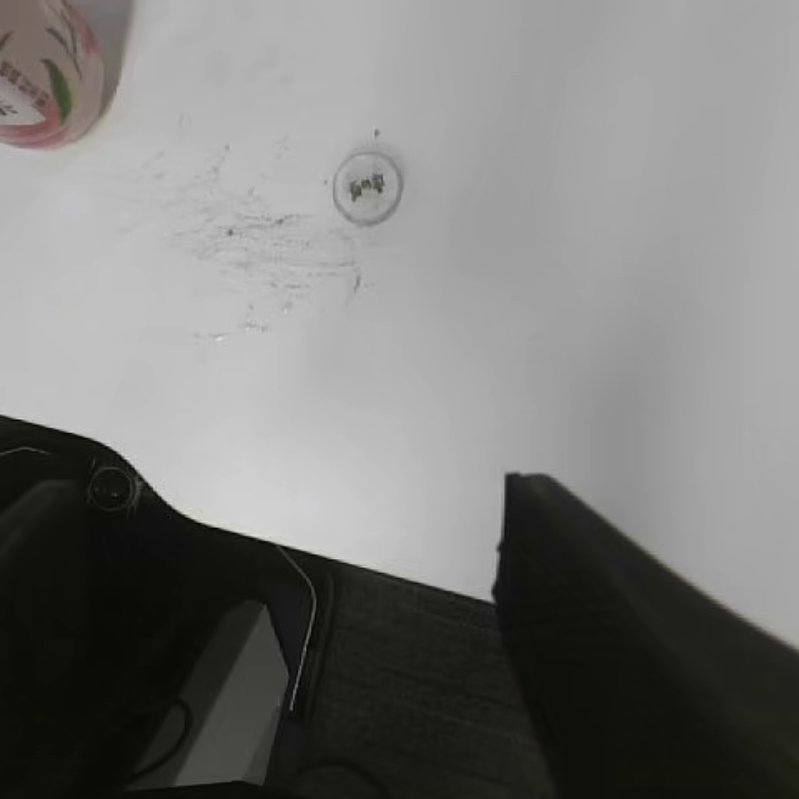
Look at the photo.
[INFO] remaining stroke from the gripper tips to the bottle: 0.214m.
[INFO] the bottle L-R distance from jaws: Left by 0.095m.
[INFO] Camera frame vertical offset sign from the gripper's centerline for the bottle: Up.
